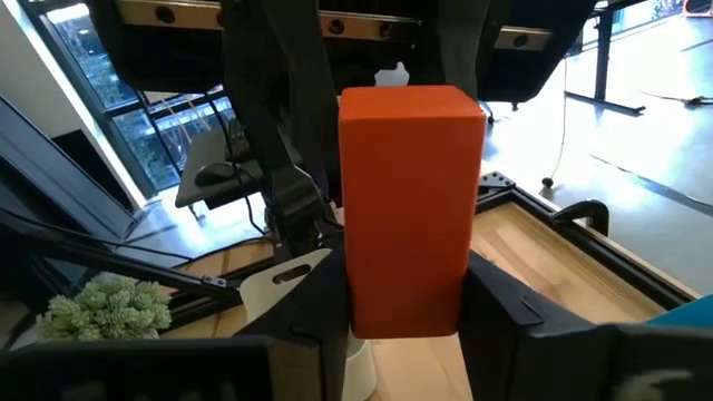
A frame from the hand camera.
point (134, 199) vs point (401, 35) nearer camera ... point (401, 35)
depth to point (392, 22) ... 14.6 centimeters
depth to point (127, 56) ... 14.0 centimeters
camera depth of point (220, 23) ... 13.7 centimeters
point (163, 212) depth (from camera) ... 326.8 centimeters
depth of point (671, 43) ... 355.0 centimeters
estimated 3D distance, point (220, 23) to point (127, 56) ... 3.9 centimeters
